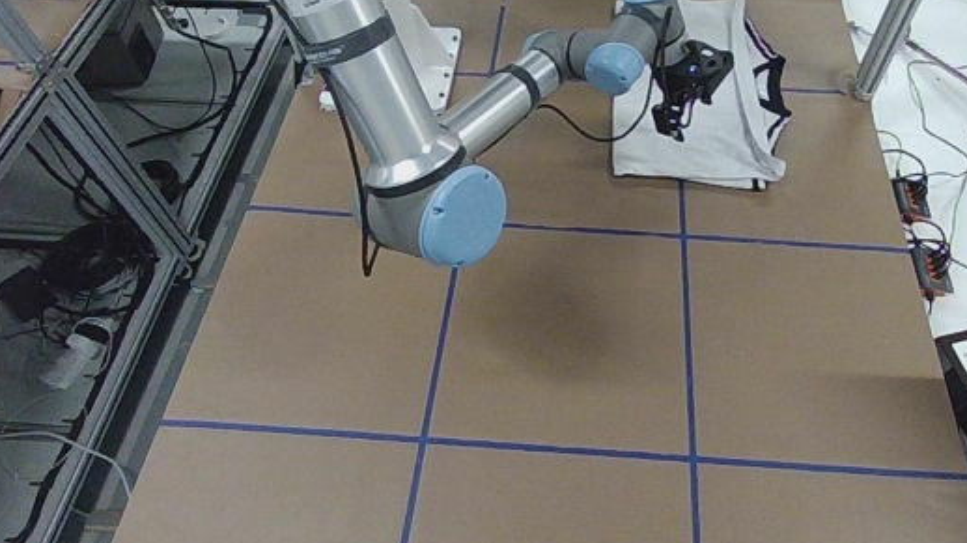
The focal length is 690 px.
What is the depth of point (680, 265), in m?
1.197
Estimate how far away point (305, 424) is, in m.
1.035
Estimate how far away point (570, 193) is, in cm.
129.5
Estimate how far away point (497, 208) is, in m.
0.791
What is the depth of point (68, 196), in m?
2.200
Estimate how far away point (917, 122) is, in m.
1.555
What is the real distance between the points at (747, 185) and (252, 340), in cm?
91.4
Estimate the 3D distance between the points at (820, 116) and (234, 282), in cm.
116.6
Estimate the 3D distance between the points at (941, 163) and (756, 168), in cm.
48.4
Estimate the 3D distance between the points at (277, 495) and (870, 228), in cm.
107.3
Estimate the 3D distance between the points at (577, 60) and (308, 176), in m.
0.597
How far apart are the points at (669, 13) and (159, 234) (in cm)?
169.0
